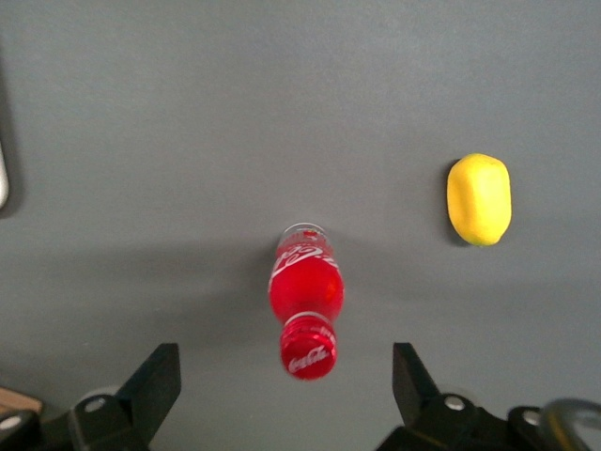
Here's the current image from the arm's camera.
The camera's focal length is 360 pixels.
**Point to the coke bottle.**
x=306, y=291

